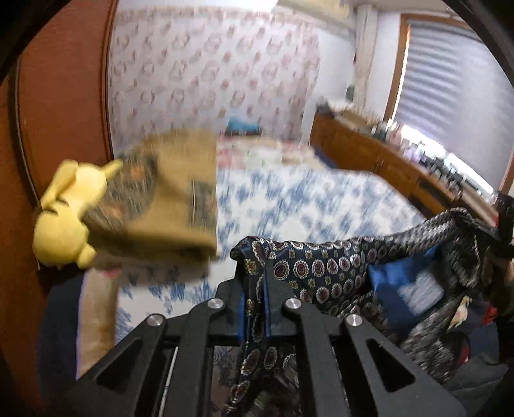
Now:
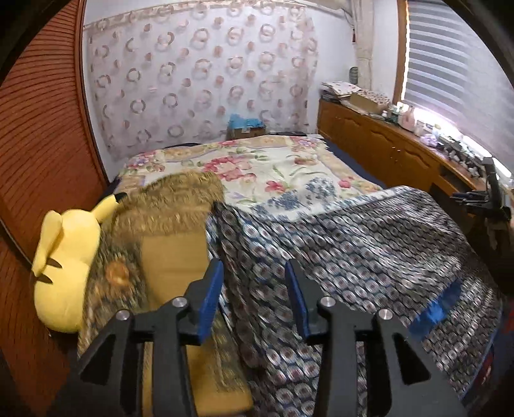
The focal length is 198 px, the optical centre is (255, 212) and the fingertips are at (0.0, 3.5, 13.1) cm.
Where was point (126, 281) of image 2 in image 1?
[141, 174]
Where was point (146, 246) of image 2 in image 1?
[162, 157]
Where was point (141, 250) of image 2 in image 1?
[158, 158]
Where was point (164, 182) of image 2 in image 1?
[179, 132]
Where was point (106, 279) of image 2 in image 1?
[128, 173]
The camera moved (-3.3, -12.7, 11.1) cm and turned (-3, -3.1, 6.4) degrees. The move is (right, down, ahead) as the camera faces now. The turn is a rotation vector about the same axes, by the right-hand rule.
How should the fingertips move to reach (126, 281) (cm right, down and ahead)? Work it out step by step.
In image 1: (141, 174)
Lens distortion: too large to triangulate
Depth by eye ≈ 16.9 cm
Right of the camera ≈ -13.8 cm
Down from the camera ≈ 7.3 cm
From the fingertips = (right, down, depth) − fingertips = (-13.8, 7.3, 16.9) − (0.0, 3.5, 13.1) = (-13.8, 3.8, 3.8) cm
If I closed now, would that point be between the fingertips? no
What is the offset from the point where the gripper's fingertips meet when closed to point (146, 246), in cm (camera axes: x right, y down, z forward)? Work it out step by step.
In image 1: (162, 157)
Lens distortion: too large to triangulate
Depth by eye ≈ 18.6 cm
Right of the camera ≈ -11.6 cm
Down from the camera ≈ 3.6 cm
From the fingertips = (right, down, depth) − fingertips = (-11.6, 3.6, 18.6) − (0.0, 3.5, 13.1) = (-11.6, 0.1, 5.5) cm
If I closed now, would that point be between the fingertips? no
